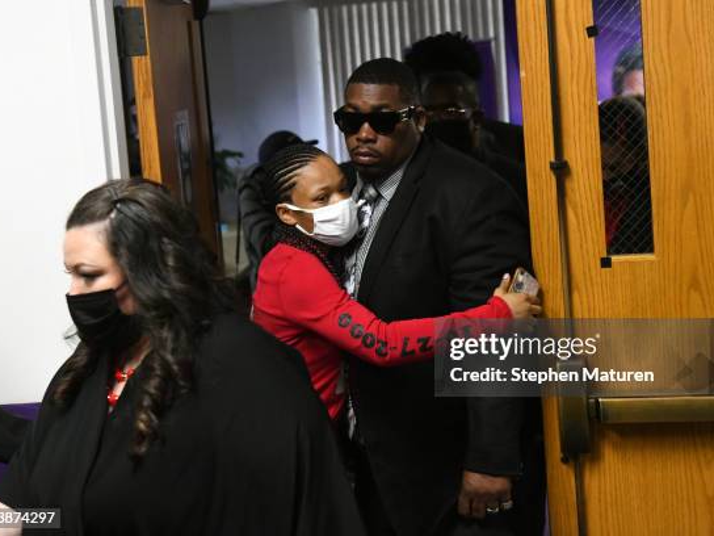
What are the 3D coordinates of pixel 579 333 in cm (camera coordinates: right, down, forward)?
(56, 16, 297)

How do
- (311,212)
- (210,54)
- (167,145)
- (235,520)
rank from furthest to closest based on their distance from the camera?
(210,54), (167,145), (311,212), (235,520)

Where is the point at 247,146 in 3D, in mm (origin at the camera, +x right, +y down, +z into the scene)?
(-878, -972, 9473)

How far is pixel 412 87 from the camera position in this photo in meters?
3.10

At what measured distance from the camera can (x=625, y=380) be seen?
2.98 m

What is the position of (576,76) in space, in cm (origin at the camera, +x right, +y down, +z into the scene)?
(54, -47, 290)

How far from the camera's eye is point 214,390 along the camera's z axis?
83.8 inches

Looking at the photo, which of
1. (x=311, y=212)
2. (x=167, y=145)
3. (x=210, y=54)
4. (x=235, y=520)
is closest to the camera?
(x=235, y=520)

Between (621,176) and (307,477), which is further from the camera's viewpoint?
(621,176)

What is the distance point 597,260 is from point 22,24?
5.46 feet

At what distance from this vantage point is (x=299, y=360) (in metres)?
2.27

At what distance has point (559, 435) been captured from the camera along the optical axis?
118 inches

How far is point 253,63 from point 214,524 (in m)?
8.02

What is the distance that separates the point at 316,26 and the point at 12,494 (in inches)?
321

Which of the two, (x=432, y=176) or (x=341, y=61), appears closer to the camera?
(x=432, y=176)

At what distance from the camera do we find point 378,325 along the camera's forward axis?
274cm

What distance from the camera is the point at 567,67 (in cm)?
290

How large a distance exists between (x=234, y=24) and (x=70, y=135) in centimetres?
668

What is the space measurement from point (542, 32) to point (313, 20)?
7.35 meters

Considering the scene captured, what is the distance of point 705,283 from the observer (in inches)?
113

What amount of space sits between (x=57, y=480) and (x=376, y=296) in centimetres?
103

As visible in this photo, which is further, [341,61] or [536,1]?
[341,61]

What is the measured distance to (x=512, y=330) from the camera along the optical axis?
2924mm
